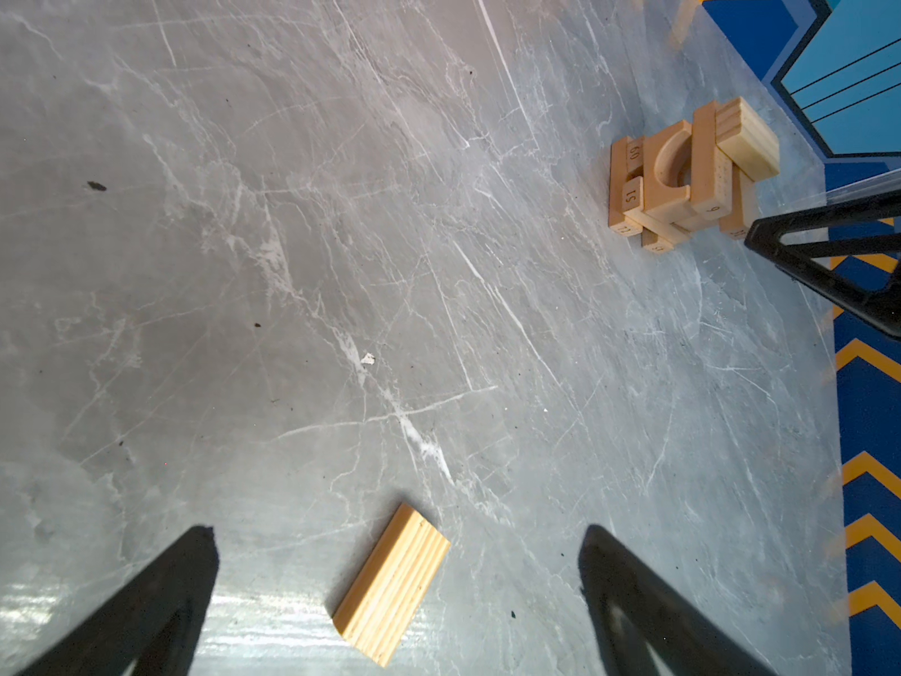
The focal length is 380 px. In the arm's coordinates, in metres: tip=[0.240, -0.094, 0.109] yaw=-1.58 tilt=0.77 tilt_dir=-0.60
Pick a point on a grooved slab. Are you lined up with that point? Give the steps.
Grooved slab: pixel (387, 592)
Where the gripper would land if lowered vertically: (294, 474)
Offset right in the picture ≈ 0.041 m
Offset up in the picture ≈ -0.053 m
Picture right, in the arm's axes = (cos(yaw), sin(yaw)) = (cos(-1.58), sin(-1.58)) = (-0.009, -1.000)
Picture up, in the arm's axes = (-sin(yaw), cos(yaw)) = (1.000, -0.009)
Move = offset right × picture right + offset up × picture up = 0.041 × (-0.009, -1.000) + (-0.053) × (1.000, -0.009) = (-0.053, -0.041) m
Target = tip + move = (0.240, -0.094) + (-0.053, -0.041) = (0.187, -0.135) m
Length of the move = √((-0.053)² + (-0.041)²) = 0.067 m
Lined up (within 0.02 m)? 0.067 ≥ 0.02, so no
